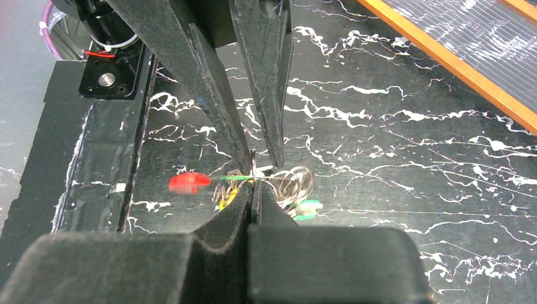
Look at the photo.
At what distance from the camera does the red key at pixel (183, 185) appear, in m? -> 0.31 metres
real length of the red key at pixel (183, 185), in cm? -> 5 centimetres
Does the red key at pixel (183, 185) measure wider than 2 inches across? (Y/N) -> N
